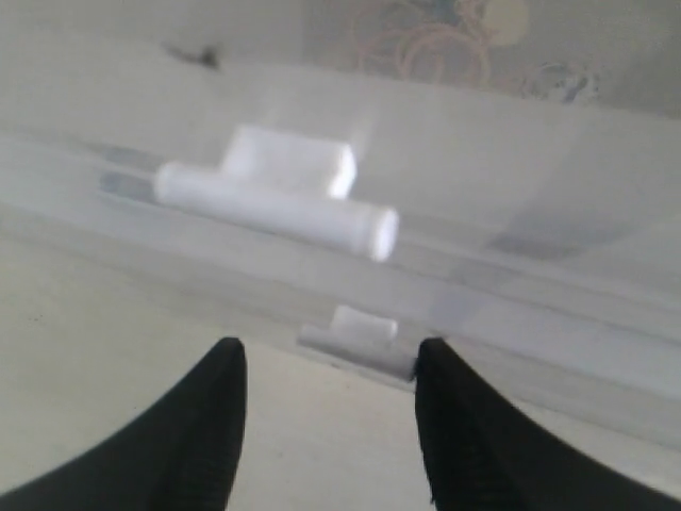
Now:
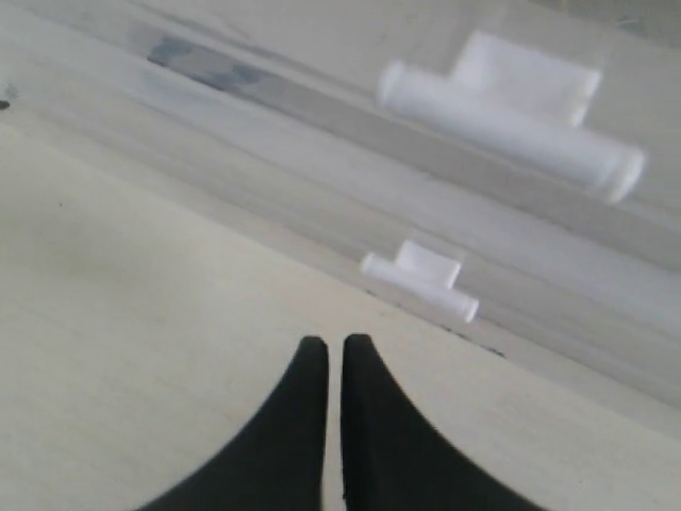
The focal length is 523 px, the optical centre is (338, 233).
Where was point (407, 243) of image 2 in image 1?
[340, 308]
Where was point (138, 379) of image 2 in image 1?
hidden
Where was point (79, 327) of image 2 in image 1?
[57, 440]
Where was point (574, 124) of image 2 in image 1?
[333, 193]
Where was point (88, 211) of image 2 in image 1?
[63, 323]
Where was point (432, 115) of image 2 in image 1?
[206, 206]
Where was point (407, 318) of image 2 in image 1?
[373, 387]
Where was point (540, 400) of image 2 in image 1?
hidden
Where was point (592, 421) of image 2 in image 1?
hidden
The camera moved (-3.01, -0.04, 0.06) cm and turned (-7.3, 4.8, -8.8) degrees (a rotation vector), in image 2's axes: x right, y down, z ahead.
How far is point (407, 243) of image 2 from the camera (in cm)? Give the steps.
Same point in image 1: (340, 308)
Lens distortion: small
Without the rotation = (340, 308) rotated by (7.3, -4.8, 8.8) degrees = (290, 237)
Disparity in x = 290 - 407 = -117 px
Pixels from centre = 290 - 338 = -48 px
Depth = (focal length · move right - pixels from centre · move ahead) / disparity = (523 · (-3.01) - (-48) · 0.06) / (-117) = (-1574.23 - (-2.88)) / (-117) = -1571.35 / (-117) = 13.4 cm
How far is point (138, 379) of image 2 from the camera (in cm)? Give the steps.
Same point in image 1: hidden, so can't triangulate
Depth ≈ 16.0 cm
